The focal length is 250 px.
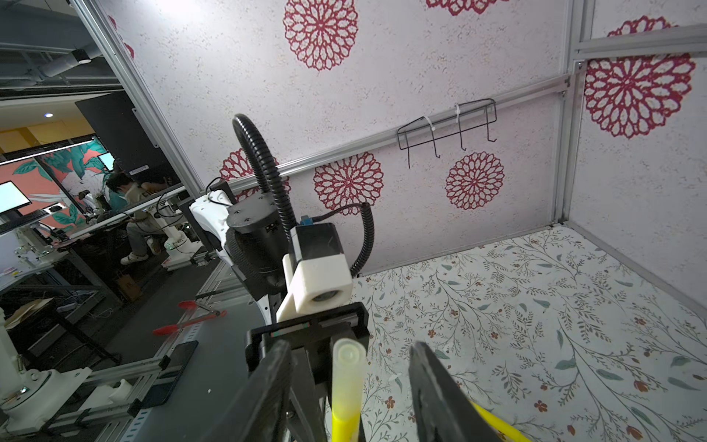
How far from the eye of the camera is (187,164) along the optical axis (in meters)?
0.72

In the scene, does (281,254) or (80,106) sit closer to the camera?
(281,254)

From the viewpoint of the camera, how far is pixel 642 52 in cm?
44.5

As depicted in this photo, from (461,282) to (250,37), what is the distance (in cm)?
77.6

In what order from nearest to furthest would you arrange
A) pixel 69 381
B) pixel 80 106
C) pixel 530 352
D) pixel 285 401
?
1. pixel 285 401
2. pixel 530 352
3. pixel 80 106
4. pixel 69 381

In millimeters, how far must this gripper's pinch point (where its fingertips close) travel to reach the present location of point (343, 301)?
65

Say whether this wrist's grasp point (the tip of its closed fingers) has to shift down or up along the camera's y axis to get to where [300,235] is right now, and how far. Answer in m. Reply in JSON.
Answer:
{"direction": "up", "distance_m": 0.038}

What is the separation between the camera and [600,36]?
53.2 cm

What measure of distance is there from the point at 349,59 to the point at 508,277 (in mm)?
646

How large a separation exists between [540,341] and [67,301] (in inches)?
164.75

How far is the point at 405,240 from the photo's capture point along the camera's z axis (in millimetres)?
833

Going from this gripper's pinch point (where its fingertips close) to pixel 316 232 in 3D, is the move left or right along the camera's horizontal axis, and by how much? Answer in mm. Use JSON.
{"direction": "left", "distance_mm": 25}

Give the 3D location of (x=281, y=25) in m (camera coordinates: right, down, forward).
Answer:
(-0.161, -0.413, 0.572)

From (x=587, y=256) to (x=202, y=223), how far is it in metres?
0.87

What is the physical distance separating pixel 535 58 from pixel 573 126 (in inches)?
7.78

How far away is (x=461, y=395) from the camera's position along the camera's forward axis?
2.65 inches

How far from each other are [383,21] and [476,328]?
2.231 ft

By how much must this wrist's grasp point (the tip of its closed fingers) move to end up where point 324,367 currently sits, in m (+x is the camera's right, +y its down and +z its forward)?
(-0.021, 0.058, 0.096)

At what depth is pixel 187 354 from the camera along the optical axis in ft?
2.40

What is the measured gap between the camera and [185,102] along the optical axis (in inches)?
25.40

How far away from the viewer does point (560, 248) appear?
0.65 metres

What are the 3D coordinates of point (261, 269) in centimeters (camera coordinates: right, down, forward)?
(-8.4, 4.7, 23.3)

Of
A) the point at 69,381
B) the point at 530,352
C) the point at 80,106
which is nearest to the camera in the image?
the point at 530,352

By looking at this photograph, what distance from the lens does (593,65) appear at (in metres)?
0.56

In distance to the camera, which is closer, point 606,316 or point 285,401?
point 285,401

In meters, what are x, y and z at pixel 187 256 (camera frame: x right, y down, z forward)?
(-0.843, 0.191, 1.275)

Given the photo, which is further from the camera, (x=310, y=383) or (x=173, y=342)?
(x=173, y=342)
